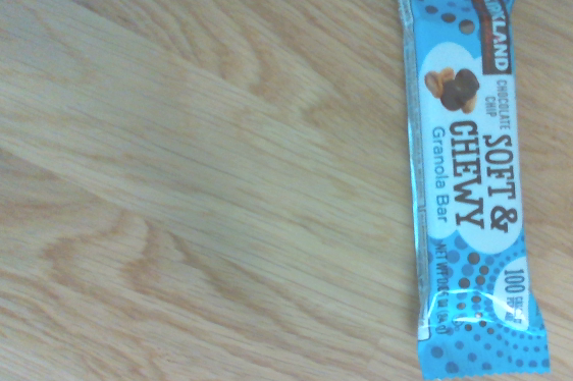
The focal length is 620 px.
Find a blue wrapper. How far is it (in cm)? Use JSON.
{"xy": [481, 321], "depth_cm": 19.2}
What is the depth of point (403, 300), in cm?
20.2
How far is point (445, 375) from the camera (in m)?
0.191
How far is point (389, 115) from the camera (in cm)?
20.5
